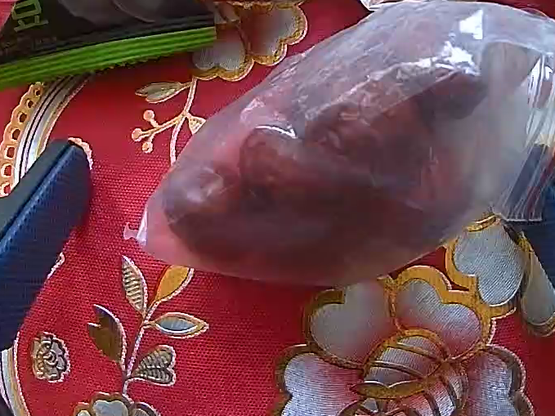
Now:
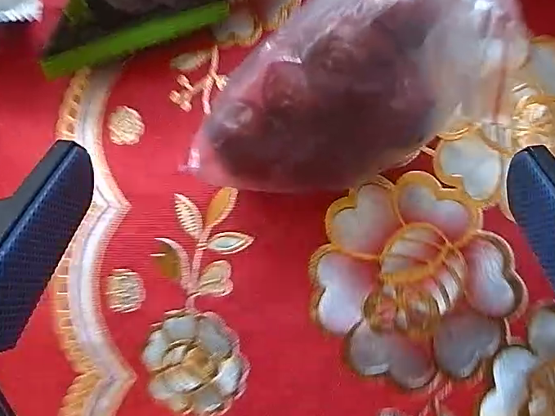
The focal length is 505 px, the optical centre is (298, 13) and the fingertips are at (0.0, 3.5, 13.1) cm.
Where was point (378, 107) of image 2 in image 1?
[393, 201]
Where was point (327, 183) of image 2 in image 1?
[312, 278]
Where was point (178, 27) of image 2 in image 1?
[151, 48]
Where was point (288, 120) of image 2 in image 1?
[270, 199]
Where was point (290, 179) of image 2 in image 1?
[264, 267]
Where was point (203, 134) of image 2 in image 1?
[159, 197]
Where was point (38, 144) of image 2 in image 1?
out of view
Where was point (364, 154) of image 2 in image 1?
[366, 251]
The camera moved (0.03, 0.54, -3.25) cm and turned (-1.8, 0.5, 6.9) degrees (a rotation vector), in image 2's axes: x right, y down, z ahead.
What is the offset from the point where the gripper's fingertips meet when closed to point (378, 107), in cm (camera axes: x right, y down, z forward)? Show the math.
In image 1: (393, 201)
Lens distortion: too large to triangulate
Estimated depth ≈ 10.9 cm
Right of the camera = (x - centre x) · depth / focal length = (378 - 298) · 10.9 / 505 = 1.7 cm
Down from the camera = (y - centre y) · depth / focal length = (107 - 13) · 10.9 / 505 = 2.0 cm
Offset = (right, down, depth) - fingertips = (1.7, 2.0, 10.9) - (0.0, 3.5, 13.1) = (1.7, -1.5, -2.2) cm
Would the fingertips close on that exact spot? no
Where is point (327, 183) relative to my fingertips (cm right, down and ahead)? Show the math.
In image 1: (312, 278)
Lens distortion: too large to triangulate
Estimated depth ≈ 12.2 cm
Right of the camera ≈ 0.7 cm
Down from the camera ≈ 4.3 cm
Offset = (right, down, depth) - fingertips = (0.7, 4.3, 12.2) - (0.0, 3.5, 13.1) = (0.7, 0.8, -0.9) cm
Would the fingertips close on that exact spot? yes
